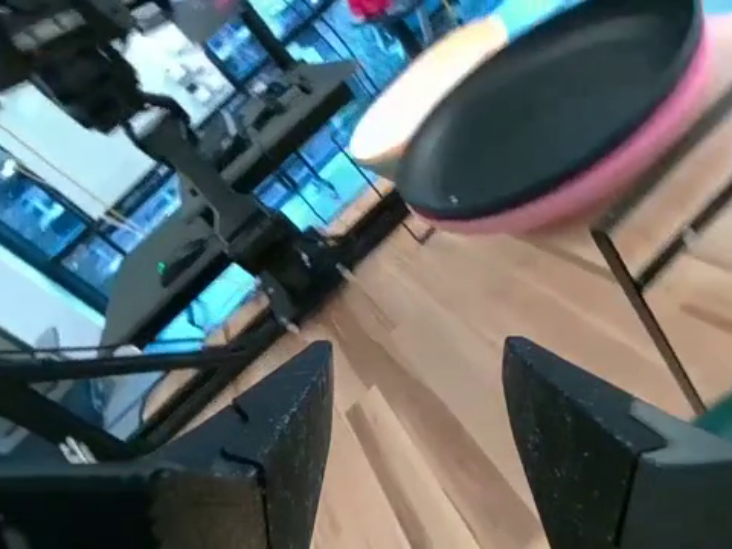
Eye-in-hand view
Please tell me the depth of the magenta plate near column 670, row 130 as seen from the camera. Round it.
9 in

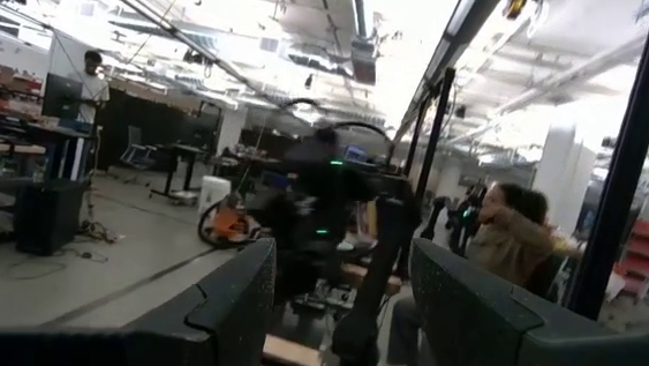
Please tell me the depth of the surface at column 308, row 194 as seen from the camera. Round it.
18 in

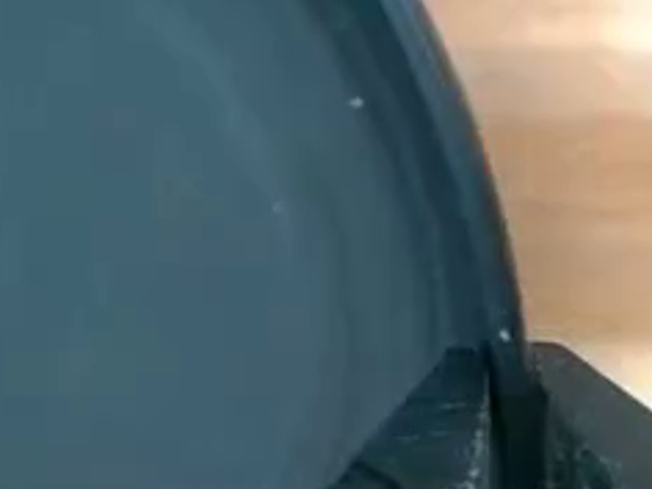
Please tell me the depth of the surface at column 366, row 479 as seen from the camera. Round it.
3 in

